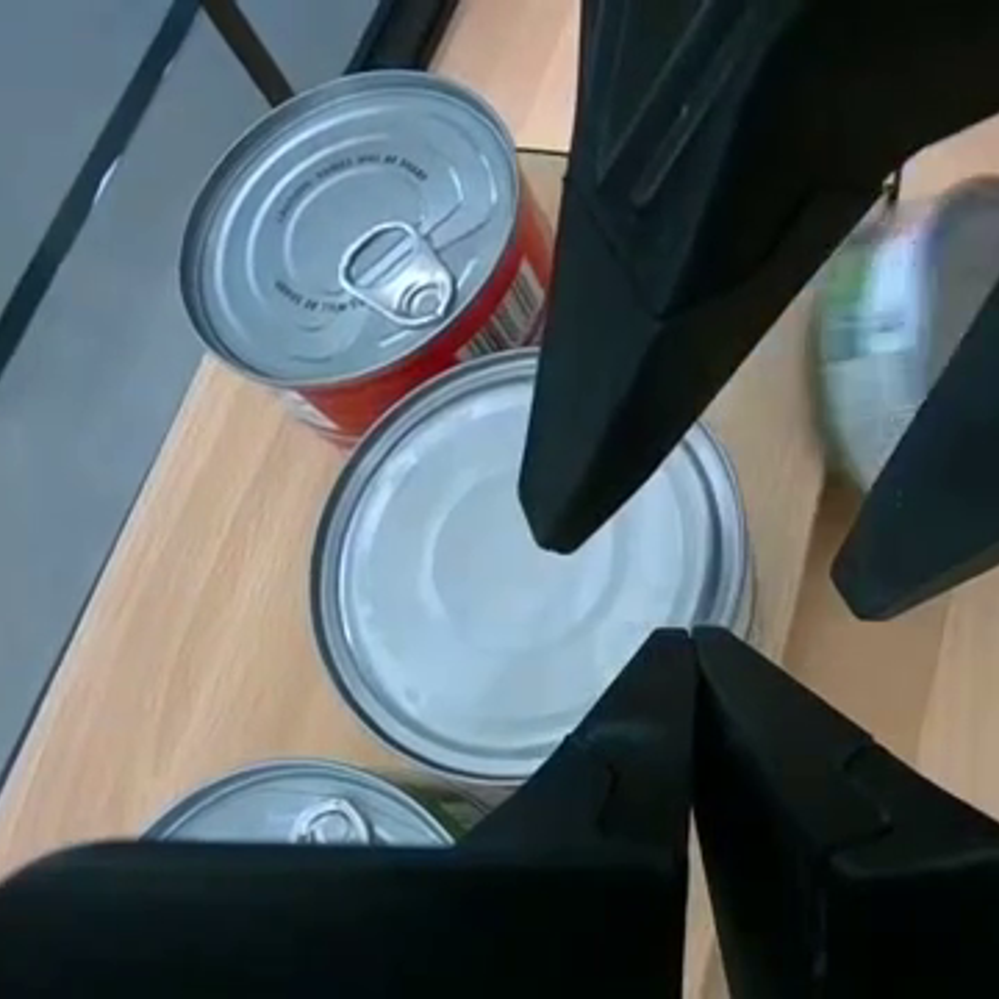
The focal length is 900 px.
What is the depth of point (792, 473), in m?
0.226
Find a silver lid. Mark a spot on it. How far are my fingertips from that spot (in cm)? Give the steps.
Where the fingertips would meet: pixel (696, 664), depth ≈ 11.0 cm
Silver lid: pixel (356, 212), depth ≈ 21.2 cm
Ahead = object depth − fingertip depth = 21.2 − 11.0 = 10.2 cm
Right of the fingertips ≈ -7.1 cm
Down from the fingertips ≈ -8.9 cm
Straight-line distance = √(ahead² + right² + down²) = √(10.2² + (-7.1)² + (-8.9)²) = 15.3 cm
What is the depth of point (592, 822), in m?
0.060
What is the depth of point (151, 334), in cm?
154.2
